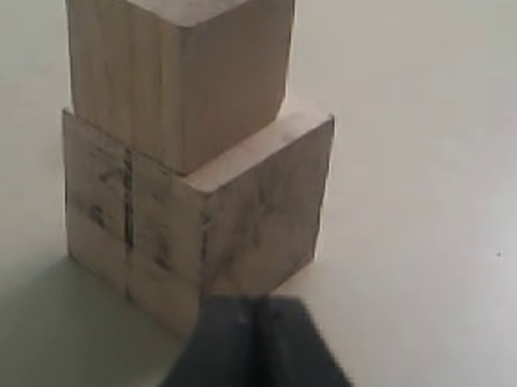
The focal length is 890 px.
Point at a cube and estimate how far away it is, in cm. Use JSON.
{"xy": [178, 20], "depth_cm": 29.1}
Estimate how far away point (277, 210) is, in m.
0.363
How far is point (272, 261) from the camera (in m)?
0.379
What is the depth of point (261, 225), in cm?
35.8
